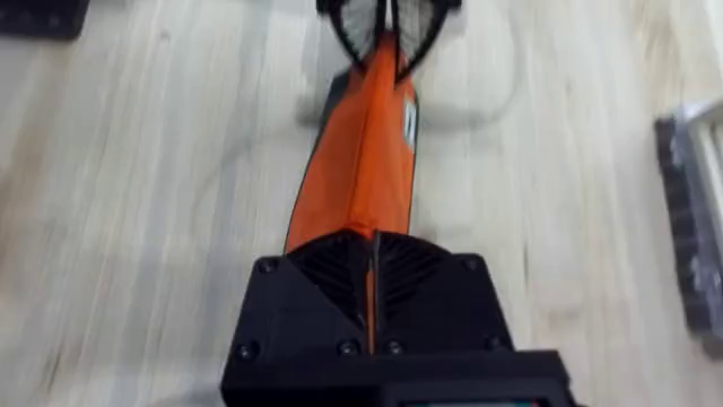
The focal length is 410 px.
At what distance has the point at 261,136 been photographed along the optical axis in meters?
0.341

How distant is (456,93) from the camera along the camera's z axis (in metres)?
0.377

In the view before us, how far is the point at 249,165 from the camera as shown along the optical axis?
13.09 inches

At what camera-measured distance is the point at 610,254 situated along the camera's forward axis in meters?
0.353

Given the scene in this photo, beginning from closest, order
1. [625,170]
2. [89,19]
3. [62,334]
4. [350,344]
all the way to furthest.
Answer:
[350,344]
[62,334]
[89,19]
[625,170]

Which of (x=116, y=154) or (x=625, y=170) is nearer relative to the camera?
(x=116, y=154)

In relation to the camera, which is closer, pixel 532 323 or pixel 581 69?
pixel 532 323

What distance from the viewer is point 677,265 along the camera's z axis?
356 mm

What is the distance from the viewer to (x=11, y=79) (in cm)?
32.5

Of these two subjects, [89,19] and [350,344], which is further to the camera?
[89,19]

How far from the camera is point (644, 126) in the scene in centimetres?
39.5

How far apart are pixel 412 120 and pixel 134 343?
0.838 ft

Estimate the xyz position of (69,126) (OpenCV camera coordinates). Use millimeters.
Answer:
(-232, -56, 321)

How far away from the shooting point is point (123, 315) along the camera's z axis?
290 mm

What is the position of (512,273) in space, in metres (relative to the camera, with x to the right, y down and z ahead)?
(0.119, 0.062, 0.337)

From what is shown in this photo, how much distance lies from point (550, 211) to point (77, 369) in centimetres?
37.6

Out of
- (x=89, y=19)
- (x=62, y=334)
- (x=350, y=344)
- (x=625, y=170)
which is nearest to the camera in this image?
(x=350, y=344)

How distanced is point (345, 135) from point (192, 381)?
0.657ft

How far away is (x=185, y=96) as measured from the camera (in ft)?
1.121

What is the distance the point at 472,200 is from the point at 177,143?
246 mm

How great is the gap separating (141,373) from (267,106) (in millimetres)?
219

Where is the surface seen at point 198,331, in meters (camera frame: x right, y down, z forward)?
(-0.120, 0.096, 0.294)

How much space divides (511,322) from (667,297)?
0.143m
